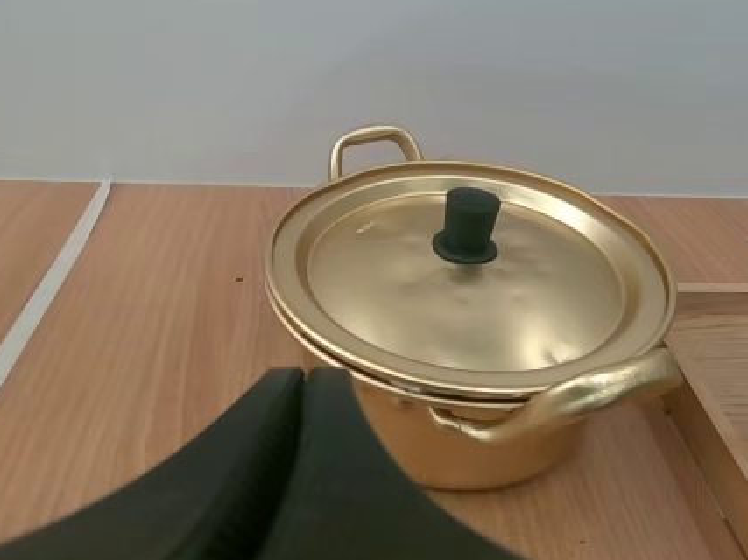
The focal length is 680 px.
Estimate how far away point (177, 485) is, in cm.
7.5
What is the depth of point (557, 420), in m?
0.205
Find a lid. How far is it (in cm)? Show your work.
Pixel: (468, 280)
Edge pixels: (283, 219), (657, 343)
Apparent size = √((657 − 283)² + (343 − 219)²) = 394 px
Actual size ≈ 16.5 cm
Distance from the camera = focal length × actual size ÷ apparent size = 680 × 16.5 ÷ 394 = 28.5 cm
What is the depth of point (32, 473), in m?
0.269
